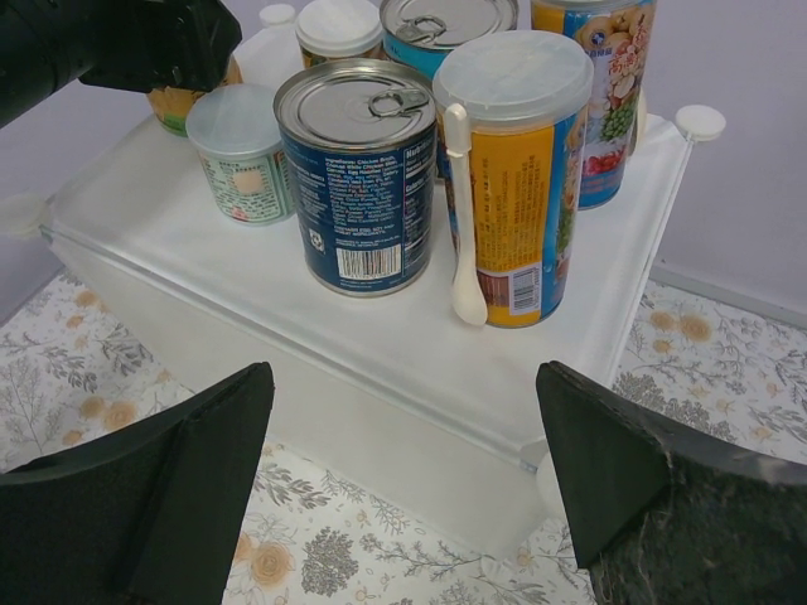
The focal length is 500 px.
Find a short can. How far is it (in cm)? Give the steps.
Position in the image: (240, 164)
Opposite edges: (226, 85), (250, 222)
Apparent size = √((250 − 226)² + (222 − 85)²) = 139 px
Physical size ≈ 9.0 cm
Depth = focal length × physical size ÷ apparent size = 500 × 9.0 ÷ 139 = 32.4 cm
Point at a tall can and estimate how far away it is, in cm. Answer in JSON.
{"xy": [523, 189], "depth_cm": 21.4}
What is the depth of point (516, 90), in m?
0.19
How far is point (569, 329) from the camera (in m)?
0.29
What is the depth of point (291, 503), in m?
0.53
